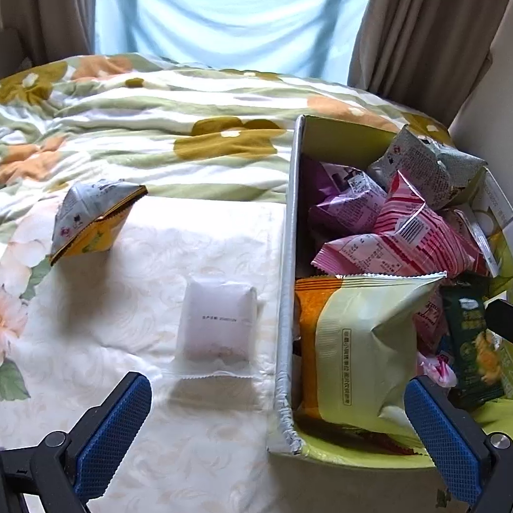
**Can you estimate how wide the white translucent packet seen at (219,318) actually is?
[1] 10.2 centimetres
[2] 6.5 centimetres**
[2] 6.5 centimetres

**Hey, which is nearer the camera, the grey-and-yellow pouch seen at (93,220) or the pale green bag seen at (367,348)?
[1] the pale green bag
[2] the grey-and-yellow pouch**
[1] the pale green bag

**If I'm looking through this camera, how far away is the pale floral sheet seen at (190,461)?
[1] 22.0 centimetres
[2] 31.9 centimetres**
[1] 22.0 centimetres

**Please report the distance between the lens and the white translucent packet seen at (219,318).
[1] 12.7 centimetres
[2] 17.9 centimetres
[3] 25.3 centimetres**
[3] 25.3 centimetres

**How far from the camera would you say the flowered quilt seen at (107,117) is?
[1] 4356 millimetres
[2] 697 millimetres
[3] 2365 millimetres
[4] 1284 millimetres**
[2] 697 millimetres

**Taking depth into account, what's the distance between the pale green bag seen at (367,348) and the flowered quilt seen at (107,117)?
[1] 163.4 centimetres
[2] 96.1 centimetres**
[2] 96.1 centimetres

